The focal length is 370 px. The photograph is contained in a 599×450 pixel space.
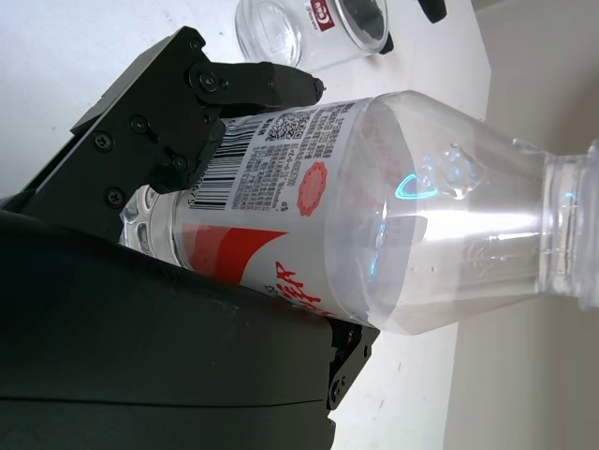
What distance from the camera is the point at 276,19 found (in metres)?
0.247

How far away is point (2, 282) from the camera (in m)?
0.043

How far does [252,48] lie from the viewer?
0.254m

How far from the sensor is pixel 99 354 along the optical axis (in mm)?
50

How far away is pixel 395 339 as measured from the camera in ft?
1.441

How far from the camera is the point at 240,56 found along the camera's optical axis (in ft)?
0.831

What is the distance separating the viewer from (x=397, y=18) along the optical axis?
463 mm

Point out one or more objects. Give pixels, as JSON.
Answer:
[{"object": "bottle", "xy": [318, 207]}]

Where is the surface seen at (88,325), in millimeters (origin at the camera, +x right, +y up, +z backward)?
(-30, -14, -50)

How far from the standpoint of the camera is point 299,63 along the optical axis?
26.5 centimetres
